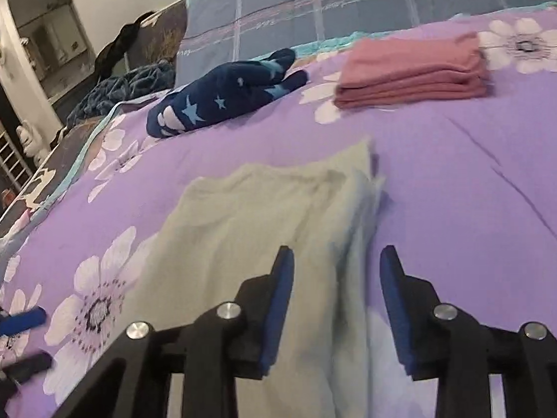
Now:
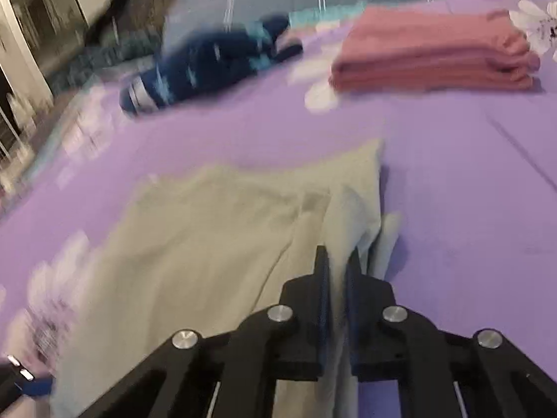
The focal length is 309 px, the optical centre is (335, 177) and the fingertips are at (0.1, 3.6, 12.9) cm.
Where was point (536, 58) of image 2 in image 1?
[486, 71]
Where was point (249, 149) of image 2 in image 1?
[277, 153]
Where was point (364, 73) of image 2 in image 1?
[359, 94]
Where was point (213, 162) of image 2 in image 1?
[250, 162]
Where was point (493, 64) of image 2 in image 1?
[454, 79]
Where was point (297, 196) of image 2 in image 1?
[316, 175]
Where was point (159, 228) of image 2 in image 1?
[210, 209]
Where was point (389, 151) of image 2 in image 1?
[377, 145]
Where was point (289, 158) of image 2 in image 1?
[307, 155]
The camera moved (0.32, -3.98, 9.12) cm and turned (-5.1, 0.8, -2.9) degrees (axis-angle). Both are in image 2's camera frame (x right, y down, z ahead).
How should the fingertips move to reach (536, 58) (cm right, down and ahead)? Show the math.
Same point in image 1: (486, 71)
Lens distortion: too large to triangulate
Depth by eye ~ 21.9 cm
Right of the camera ~ 18.0 cm
Down from the camera ~ -10.6 cm
From the fingertips = (right, down, depth) - fingertips = (18.0, -10.6, 21.9) - (0.1, 3.6, 12.9) = (17.9, -14.2, 9.0) cm
Would the fingertips close on that exact spot? no
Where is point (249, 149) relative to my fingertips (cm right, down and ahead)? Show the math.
Same point in image 1: (277, 153)
Lens distortion: small
Corrected for the turn = (277, 153) rotated by (5.1, -0.8, 2.9) degrees = (274, 122)
Parallax in y = 122 - 149 = -27 px
Pixels from centre = 122 - 177 = -55 px
Depth = (focal length * move down - pixels from centre * move ahead) / parallax = (309 * (-3.98) - (-55) * 9.12) / (-27) = (-1229.82 - (-501.6)) / (-27) = -728.22 / (-27) = 27.0 cm
Right of the camera ~ -7.8 cm
Down from the camera ~ -2.4 cm
From the fingertips = (right, down, depth) - fingertips = (-7.8, -2.4, 27.0) - (0.1, 3.6, 12.9) = (-7.9, -6.0, 14.1) cm
Would the fingertips close on that exact spot? no
